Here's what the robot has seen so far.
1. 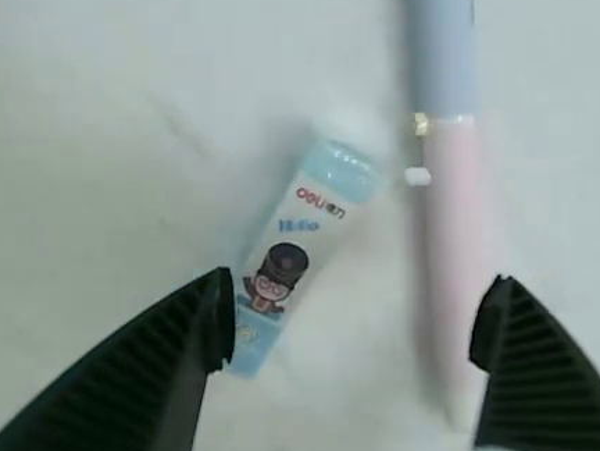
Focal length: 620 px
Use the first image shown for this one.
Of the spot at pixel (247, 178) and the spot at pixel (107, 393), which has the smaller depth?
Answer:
the spot at pixel (107, 393)
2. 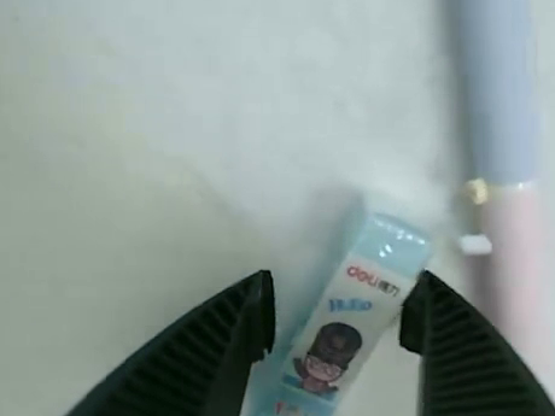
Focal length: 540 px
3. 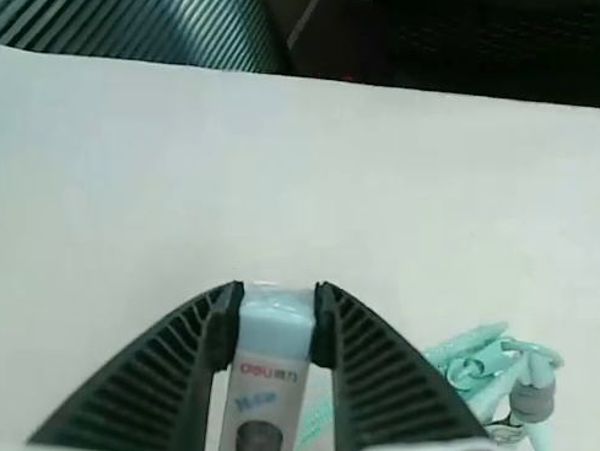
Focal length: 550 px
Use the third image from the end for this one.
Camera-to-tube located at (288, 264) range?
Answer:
14.7 centimeters
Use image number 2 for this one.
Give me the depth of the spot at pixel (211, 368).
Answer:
9.7 centimeters
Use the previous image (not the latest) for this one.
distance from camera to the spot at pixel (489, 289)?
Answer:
13.0 centimeters
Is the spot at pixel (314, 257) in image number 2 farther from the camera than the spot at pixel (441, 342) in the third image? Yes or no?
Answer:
no
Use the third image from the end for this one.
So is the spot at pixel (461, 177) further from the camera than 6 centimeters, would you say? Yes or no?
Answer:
yes
